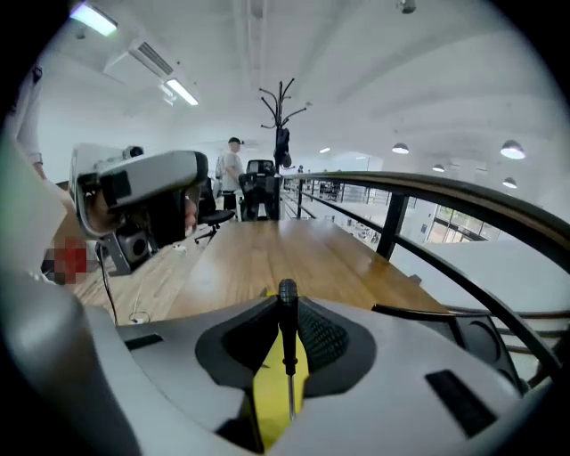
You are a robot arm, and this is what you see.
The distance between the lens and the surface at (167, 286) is 3.2 feet.
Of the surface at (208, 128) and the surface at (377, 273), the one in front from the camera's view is the surface at (377, 273).
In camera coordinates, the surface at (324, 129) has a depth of 13.6 feet.
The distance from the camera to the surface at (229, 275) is 1.0 feet.
